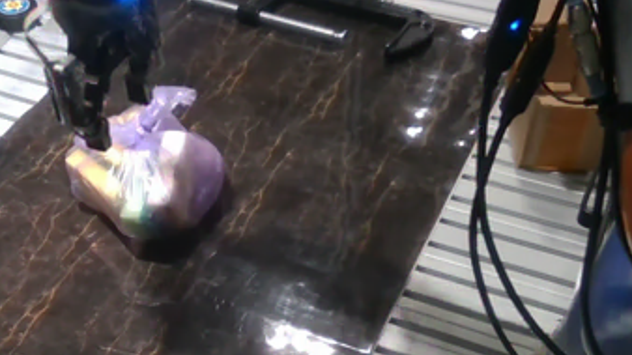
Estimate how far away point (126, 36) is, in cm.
76.2
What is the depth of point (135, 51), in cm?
78.6
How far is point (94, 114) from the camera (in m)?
0.770
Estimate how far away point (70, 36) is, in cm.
72.6
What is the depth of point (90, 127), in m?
0.782
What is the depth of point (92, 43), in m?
0.737
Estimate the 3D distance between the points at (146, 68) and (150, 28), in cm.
3.7
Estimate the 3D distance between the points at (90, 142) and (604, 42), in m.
0.452
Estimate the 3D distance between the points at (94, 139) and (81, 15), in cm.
12.1
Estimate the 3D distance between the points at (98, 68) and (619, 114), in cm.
43.6
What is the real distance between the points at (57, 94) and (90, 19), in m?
0.071
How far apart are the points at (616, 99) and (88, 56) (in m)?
0.430
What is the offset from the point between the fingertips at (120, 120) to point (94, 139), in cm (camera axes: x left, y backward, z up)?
1.9, 4.0, -2.5
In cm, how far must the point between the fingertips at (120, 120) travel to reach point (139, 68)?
5.3
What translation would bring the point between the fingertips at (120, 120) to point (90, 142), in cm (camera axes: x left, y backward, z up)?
2.2, 4.0, -2.9
